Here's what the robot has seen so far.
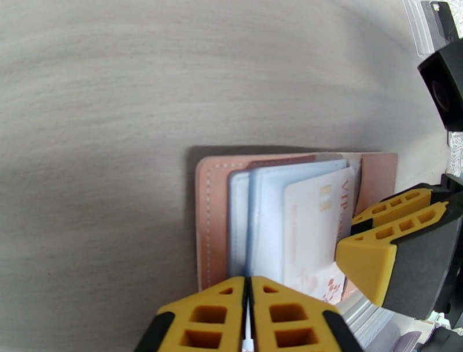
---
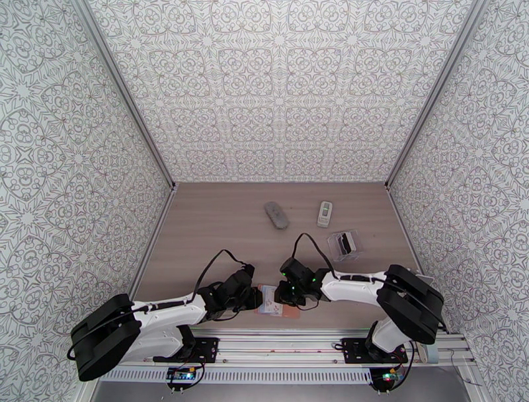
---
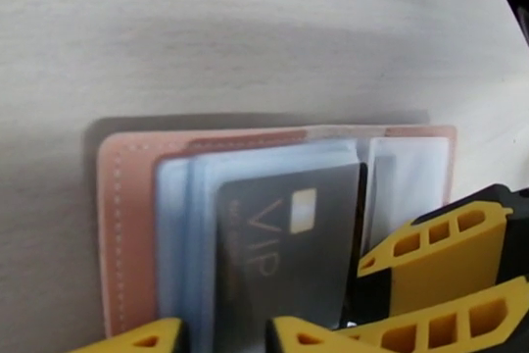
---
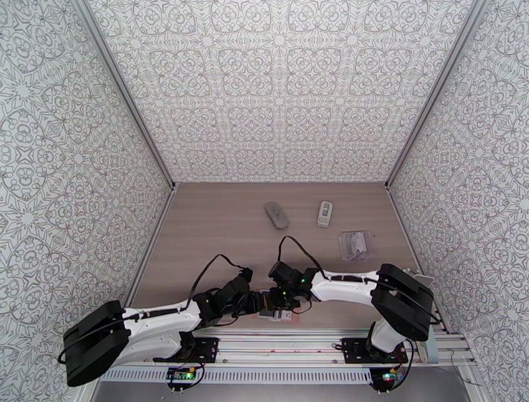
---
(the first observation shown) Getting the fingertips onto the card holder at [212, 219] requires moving 12 millimeters left, 31 millimeters up and 7 millimeters forward.
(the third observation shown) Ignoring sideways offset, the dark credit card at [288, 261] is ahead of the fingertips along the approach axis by 19 millimeters.
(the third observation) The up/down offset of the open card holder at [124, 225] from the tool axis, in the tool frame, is 29 millimeters up.
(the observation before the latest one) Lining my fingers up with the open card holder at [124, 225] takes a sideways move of 22 millimeters left.
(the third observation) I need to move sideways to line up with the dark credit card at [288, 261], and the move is 17 millimeters right.
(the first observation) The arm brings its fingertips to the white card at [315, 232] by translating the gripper 33 millimeters right, 10 millimeters up and 23 millimeters forward.
